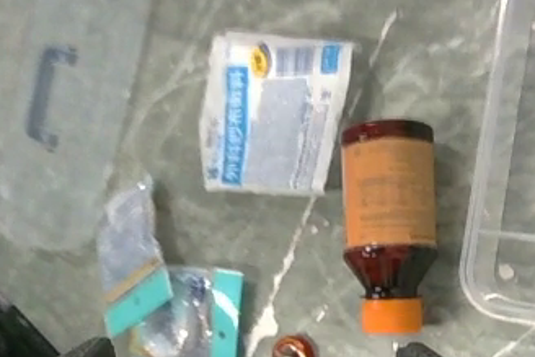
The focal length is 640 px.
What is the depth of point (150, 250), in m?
0.416
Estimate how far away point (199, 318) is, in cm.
40.4
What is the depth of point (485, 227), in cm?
30.1
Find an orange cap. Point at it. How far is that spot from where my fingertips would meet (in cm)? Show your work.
Where the fingertips would meet: at (266, 348), depth ≈ 14.9 cm
Orange cap: at (385, 317), depth ≈ 29.6 cm
Ahead = object depth - fingertip depth = 29.6 - 14.9 = 14.7 cm
Right of the fingertips ≈ 5.2 cm
Down from the fingertips ≈ 0.2 cm
Distance = sqrt(ahead^2 + right^2 + down^2) = sqrt(14.7^2 + 5.2^2 + 0.2^2) = 15.6 cm
